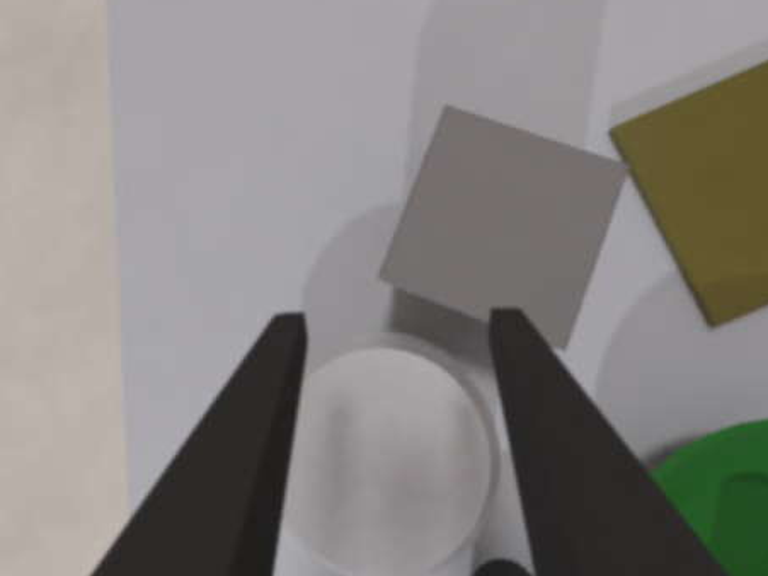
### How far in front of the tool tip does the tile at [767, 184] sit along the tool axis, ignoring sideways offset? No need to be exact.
11 cm

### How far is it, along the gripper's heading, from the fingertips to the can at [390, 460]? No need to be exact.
3 cm

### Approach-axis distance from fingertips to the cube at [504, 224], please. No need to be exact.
6 cm

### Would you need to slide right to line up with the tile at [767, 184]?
yes

